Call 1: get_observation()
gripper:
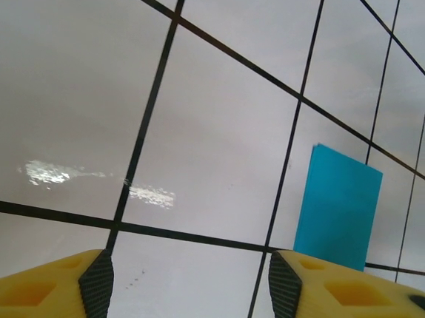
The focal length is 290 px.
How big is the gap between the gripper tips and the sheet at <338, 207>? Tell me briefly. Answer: My estimate: 0.172 meters.
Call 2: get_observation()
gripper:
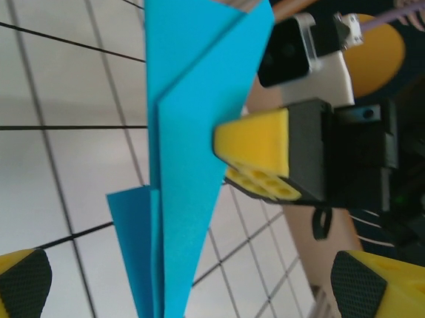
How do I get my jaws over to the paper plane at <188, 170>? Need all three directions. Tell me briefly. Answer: Roughly 0.001 meters to the left, 0.005 meters up and 0.053 meters forward.
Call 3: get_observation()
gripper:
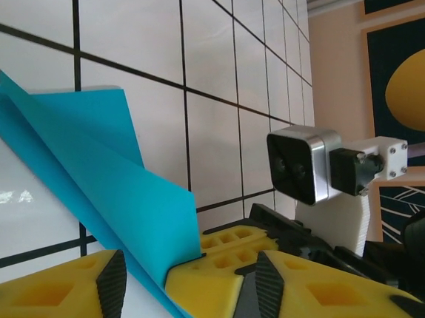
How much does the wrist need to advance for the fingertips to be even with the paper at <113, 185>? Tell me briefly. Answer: Looks like 0.046 meters.
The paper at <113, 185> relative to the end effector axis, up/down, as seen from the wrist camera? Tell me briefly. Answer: Move 0.001 meters up.
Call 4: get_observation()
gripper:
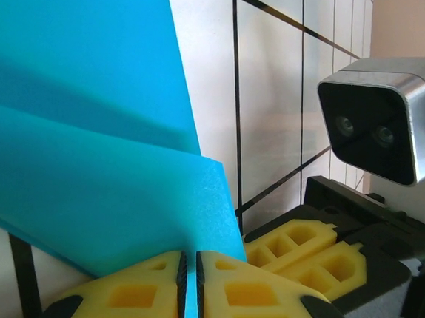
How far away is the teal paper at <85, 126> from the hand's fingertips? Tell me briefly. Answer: 0.054 meters away.
